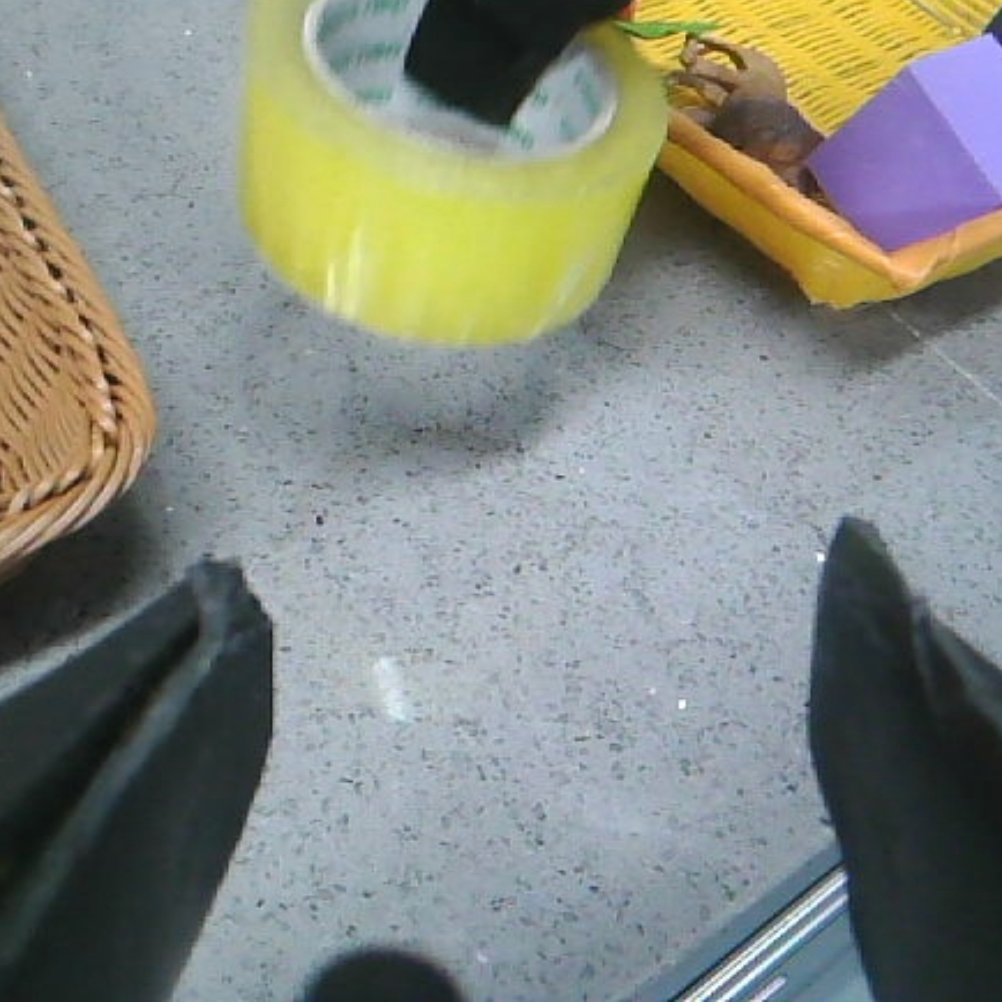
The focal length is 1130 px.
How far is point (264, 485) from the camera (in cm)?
35.0
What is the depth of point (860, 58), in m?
0.561
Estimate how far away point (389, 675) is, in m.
0.311
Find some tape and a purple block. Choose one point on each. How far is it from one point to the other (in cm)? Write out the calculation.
Tape: pixel (437, 227), depth ≈ 25.9 cm
Purple block: pixel (961, 135), depth ≈ 39.0 cm
Offset across the image ≈ 17.2 cm
Depth offset = 39.0 − 25.9 = 13.1 cm
Straight-line distance = √(offset across the image² + depth offset²) = √(17.2² + 13.1²) = 21.6 cm
